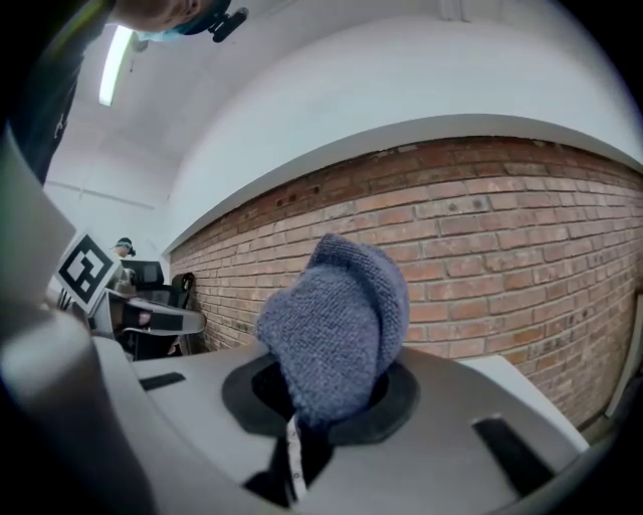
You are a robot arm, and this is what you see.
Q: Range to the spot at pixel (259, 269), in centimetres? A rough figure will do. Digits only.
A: 67
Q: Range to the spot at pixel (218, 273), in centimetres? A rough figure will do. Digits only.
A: 86
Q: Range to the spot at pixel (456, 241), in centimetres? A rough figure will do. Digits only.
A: 35
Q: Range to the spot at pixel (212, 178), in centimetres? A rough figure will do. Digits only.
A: 79
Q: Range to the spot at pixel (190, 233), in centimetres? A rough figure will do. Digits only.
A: 105
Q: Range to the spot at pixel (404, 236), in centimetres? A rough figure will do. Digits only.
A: 42
